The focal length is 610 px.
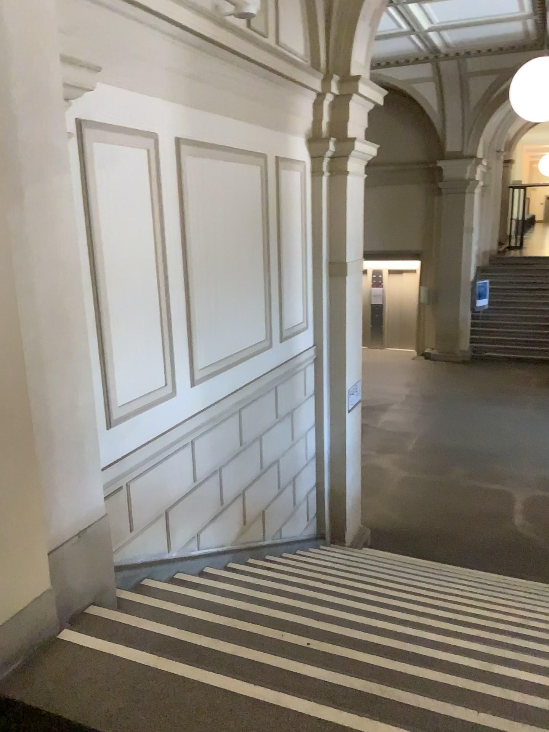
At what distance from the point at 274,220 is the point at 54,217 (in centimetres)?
275

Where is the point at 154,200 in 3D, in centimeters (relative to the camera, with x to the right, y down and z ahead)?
(-66, -89, 332)

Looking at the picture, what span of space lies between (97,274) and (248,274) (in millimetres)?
1697

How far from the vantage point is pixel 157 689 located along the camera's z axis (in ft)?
6.29

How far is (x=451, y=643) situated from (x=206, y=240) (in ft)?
8.70

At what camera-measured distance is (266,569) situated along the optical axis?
407 centimetres

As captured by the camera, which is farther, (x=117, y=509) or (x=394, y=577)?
(x=394, y=577)

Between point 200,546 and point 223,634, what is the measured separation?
1.62m

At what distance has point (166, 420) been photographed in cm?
358

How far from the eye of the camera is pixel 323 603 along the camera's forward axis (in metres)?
3.32

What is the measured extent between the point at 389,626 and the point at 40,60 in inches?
113

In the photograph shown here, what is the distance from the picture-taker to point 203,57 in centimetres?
362

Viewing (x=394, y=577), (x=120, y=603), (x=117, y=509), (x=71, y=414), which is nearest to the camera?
(x=71, y=414)

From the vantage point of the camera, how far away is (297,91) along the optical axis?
4.95 metres

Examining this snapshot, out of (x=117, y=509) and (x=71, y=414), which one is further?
(x=117, y=509)

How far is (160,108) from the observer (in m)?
3.30

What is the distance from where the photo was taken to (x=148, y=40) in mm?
3152

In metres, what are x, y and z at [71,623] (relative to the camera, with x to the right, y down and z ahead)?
(-0.81, 1.03, 2.44)

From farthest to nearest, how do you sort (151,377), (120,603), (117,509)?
(151,377) > (117,509) > (120,603)

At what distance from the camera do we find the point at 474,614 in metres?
3.53

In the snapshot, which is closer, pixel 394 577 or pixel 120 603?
pixel 120 603

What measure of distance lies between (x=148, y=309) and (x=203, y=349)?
25.9 inches

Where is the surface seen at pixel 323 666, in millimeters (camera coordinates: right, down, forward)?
(173, 1102, 2232)
